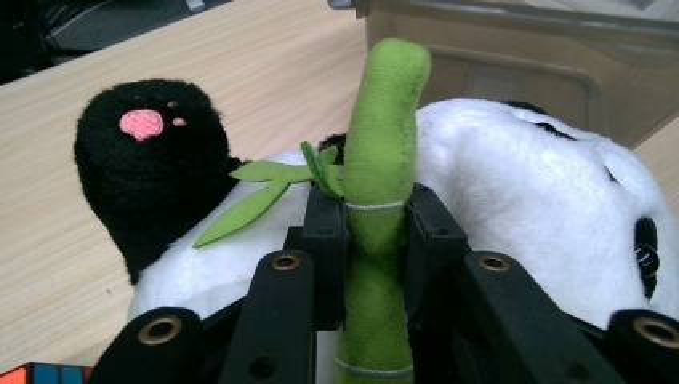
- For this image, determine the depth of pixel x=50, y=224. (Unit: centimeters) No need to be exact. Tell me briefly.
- In camera coordinates, pixel x=50, y=224 has a depth of 28 centimeters.
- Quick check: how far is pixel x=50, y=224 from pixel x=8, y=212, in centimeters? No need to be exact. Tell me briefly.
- The estimated distance from pixel x=8, y=212 to pixel x=50, y=224 is 4 centimeters.
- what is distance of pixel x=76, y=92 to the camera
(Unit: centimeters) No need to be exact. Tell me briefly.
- The estimated depth of pixel x=76, y=92 from the camera is 36 centimeters.
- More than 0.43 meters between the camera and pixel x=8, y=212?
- no
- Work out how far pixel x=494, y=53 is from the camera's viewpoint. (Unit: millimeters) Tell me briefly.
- From where the picture was taken, pixel x=494, y=53 is about 204 millimeters away.
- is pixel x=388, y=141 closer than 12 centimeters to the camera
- yes
